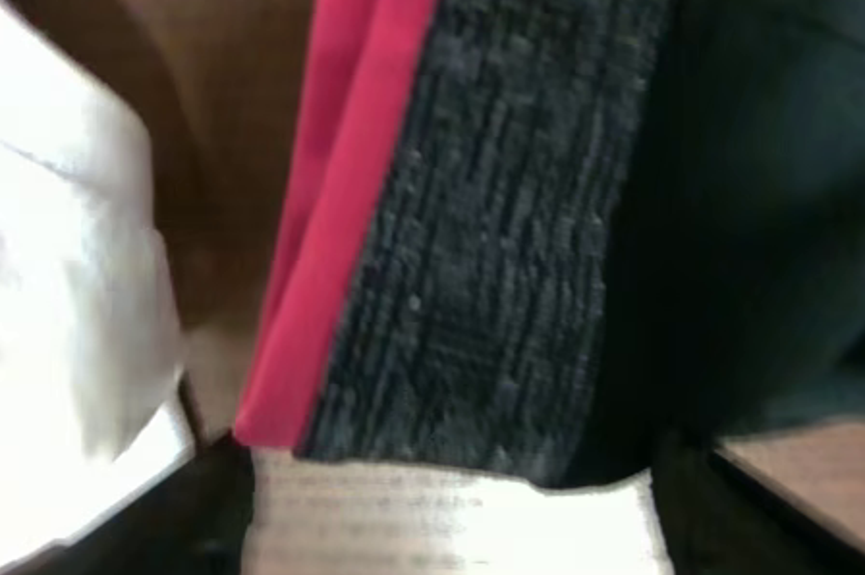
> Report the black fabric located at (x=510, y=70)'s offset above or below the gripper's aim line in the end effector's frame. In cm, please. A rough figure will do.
up 5 cm
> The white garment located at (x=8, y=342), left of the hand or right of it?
left
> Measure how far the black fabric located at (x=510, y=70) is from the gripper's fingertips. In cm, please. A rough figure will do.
about 6 cm
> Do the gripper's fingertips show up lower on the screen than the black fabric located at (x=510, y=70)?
yes
